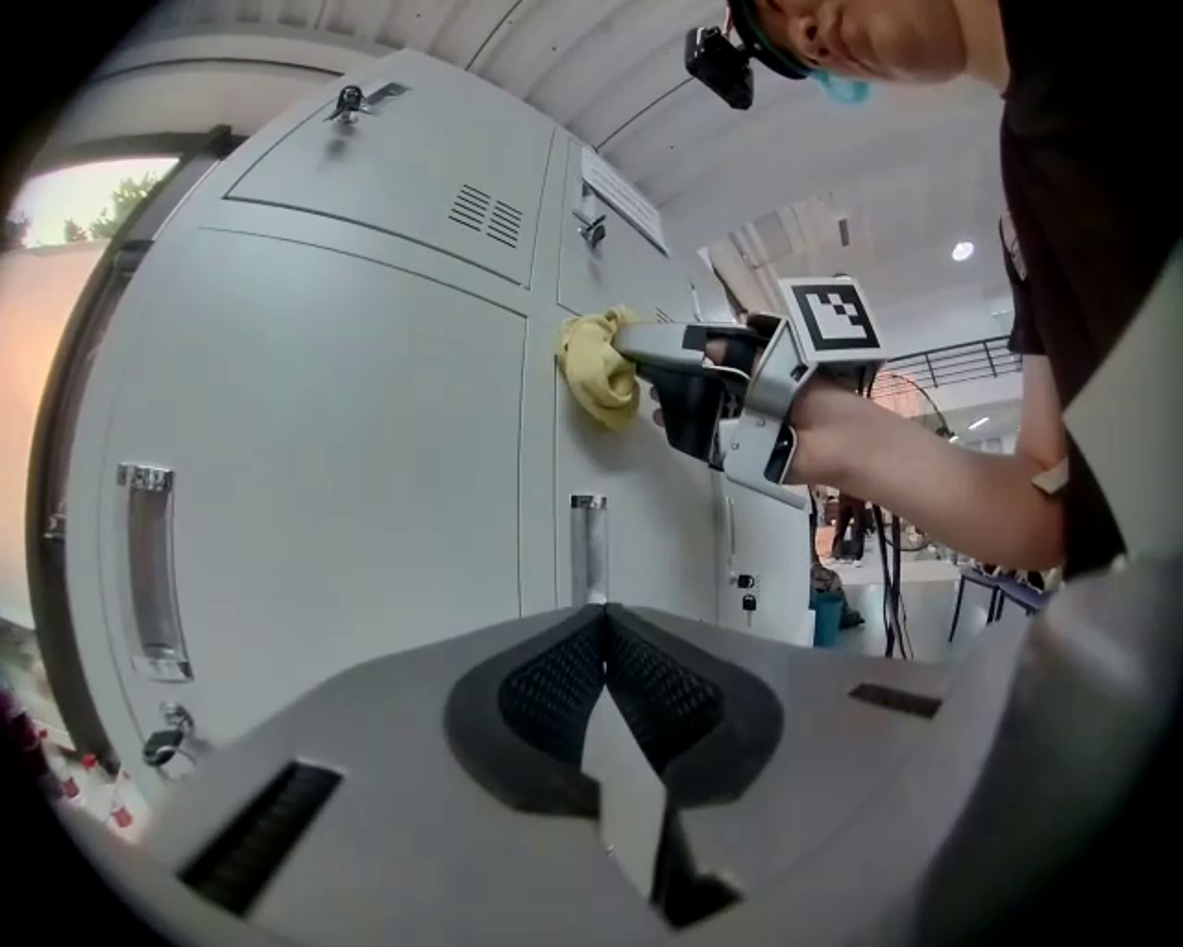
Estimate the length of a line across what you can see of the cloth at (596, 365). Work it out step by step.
Actual span ≈ 8.7 cm
Endpoints: (592, 315), (601, 424)
Span in pixels = √((601 − 592)² + (424 − 315)²) = 109 px
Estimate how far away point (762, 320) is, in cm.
15.0
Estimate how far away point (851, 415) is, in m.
0.14
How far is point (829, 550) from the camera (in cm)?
312.6
